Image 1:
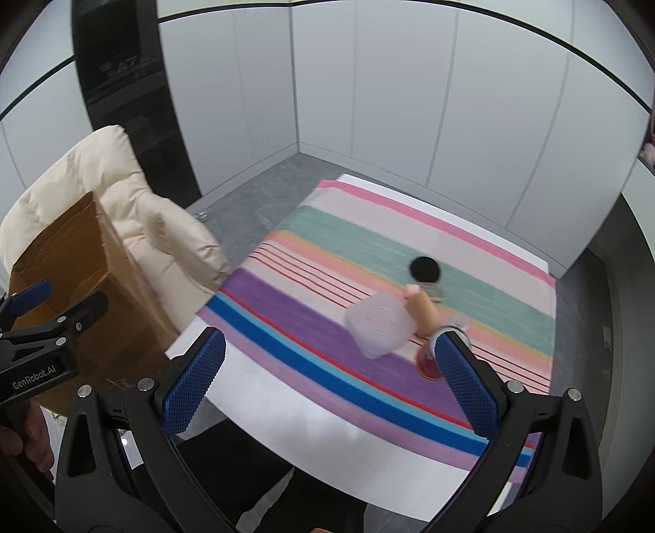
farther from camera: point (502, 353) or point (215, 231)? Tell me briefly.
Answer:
Point (215, 231) is the farther one.
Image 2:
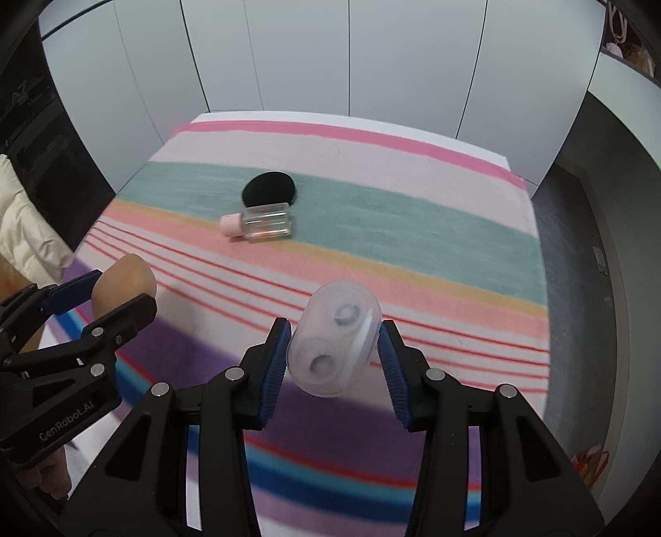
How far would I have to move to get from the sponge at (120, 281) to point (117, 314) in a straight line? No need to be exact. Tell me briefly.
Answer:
The distance is about 33 millimeters.
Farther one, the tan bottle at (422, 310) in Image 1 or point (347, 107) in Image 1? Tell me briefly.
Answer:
I think point (347, 107) in Image 1.
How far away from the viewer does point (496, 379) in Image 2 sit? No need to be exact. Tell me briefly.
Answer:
149 millimeters, roughly.
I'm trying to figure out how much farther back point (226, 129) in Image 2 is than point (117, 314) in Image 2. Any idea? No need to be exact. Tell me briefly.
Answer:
About 243 millimeters.
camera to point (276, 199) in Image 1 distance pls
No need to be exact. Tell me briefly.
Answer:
About 1290 millimeters from the camera.
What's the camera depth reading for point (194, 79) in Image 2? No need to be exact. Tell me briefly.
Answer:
Its depth is about 1005 millimeters.
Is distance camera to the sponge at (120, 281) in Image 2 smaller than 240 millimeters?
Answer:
Yes.
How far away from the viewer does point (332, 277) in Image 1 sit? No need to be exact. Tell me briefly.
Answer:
The camera is 402 millimeters from point (332, 277) in Image 1.
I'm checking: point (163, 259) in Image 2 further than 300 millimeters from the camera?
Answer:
No.
